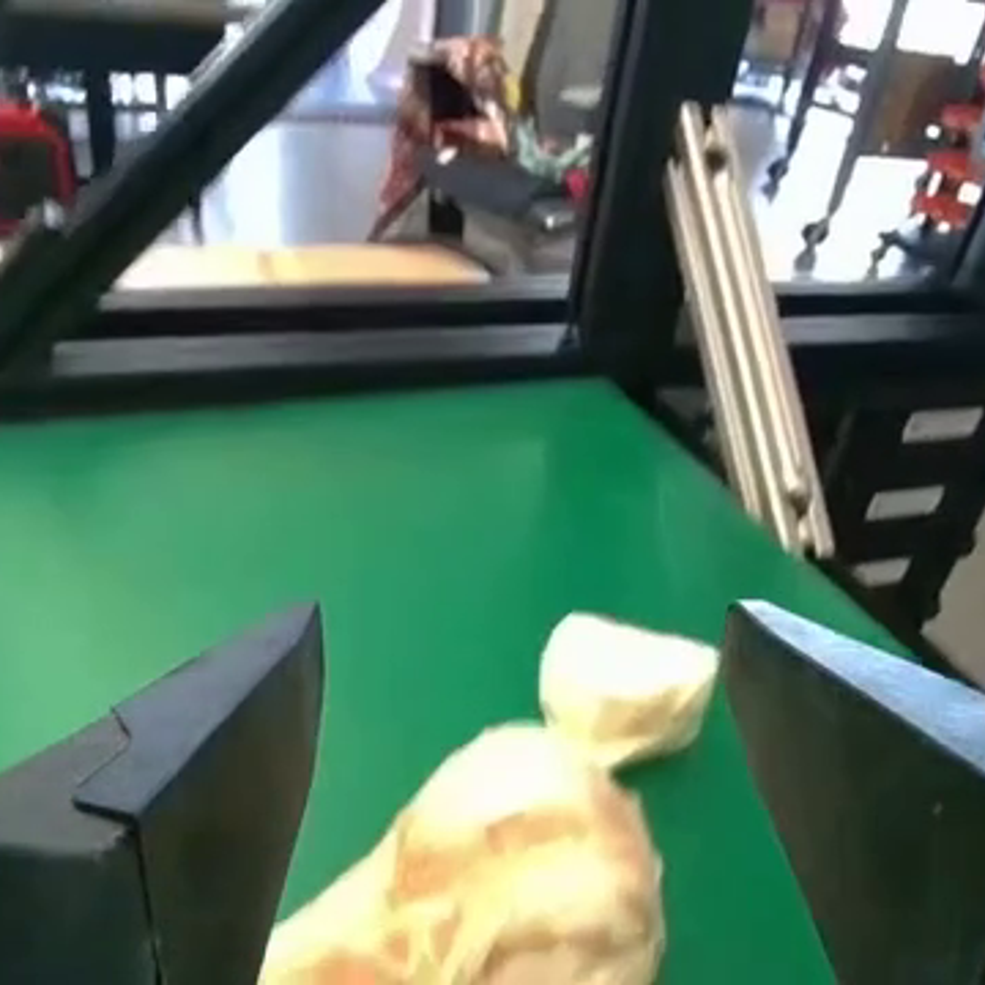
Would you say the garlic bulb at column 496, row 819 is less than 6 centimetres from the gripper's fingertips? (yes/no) Yes.
